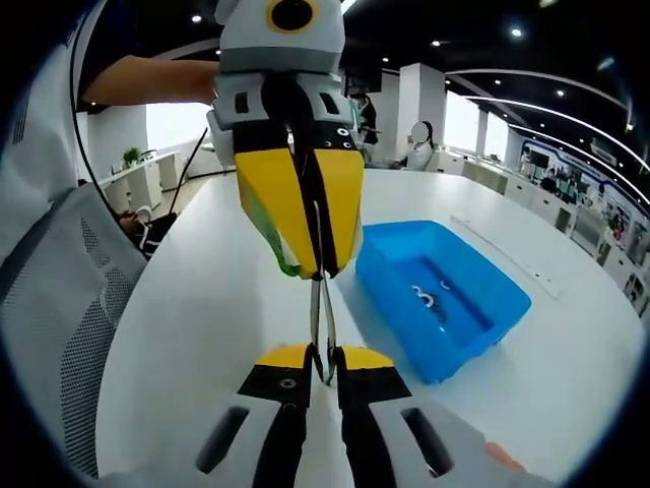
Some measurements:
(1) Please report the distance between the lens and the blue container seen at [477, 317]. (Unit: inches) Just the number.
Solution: 6.9
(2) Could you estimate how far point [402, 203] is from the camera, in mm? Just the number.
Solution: 454
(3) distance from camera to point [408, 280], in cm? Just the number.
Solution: 23.2
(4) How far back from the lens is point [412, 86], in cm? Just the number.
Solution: 286.2
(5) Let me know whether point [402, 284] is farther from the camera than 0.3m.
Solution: no
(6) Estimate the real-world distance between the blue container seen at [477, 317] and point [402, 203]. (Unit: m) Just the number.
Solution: 0.327
